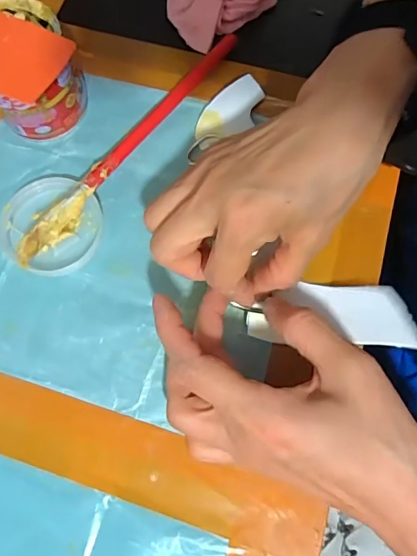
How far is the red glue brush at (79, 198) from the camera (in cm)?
31.6
